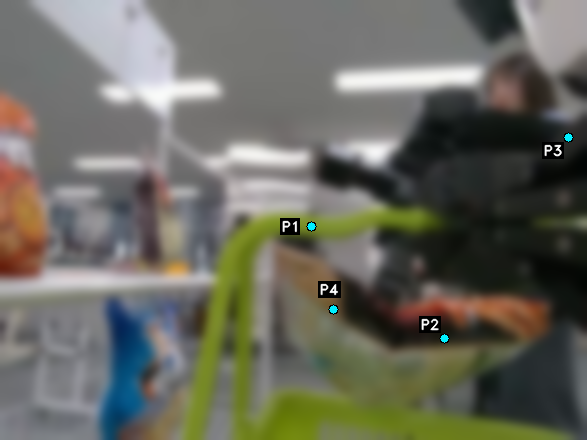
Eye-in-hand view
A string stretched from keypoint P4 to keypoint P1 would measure 2 inches.
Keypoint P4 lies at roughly 7 inches from the camera.
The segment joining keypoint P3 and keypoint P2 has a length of 4 inches.
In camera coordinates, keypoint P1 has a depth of 7 inches.
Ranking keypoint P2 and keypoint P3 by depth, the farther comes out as keypoint P2.
